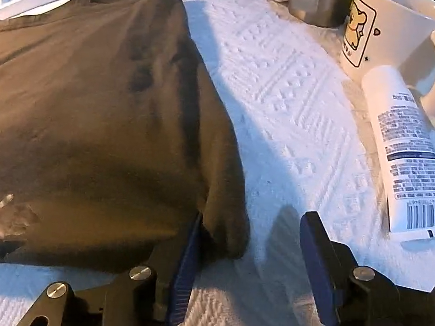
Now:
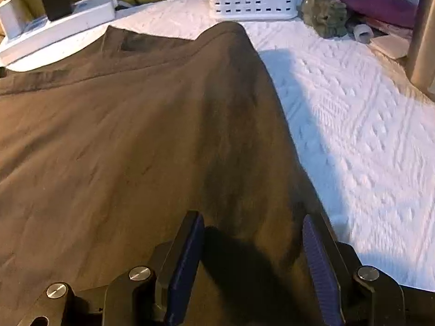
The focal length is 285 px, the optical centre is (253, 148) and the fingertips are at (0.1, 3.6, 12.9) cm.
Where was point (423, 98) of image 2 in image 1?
[297, 21]
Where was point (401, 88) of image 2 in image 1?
[281, 16]
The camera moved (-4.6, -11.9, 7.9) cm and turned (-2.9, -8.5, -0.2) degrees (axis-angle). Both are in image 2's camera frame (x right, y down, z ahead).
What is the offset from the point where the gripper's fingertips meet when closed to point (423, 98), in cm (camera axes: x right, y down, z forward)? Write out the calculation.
Match in image 1: (297, 21)
Lens distortion: too large to triangulate
Estimated depth ≈ 20.1 cm
Right of the camera ≈ 14.0 cm
Down from the camera ≈ -4.1 cm
Offset = (right, down, depth) - fingertips = (14.0, -4.1, 20.1) - (0.1, 3.6, 12.9) = (13.9, -7.7, 7.2) cm
Would closing now pinch that exact spot? no
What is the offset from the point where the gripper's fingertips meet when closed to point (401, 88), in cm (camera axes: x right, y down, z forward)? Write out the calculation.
Match in image 1: (281, 16)
Lens distortion: too large to triangulate
Estimated depth ≈ 21.0 cm
Right of the camera ≈ 12.4 cm
Down from the camera ≈ -5.0 cm
Offset = (right, down, depth) - fingertips = (12.4, -5.0, 21.0) - (0.1, 3.6, 12.9) = (12.3, -8.6, 8.1) cm
Would closing now pinch that exact spot? no
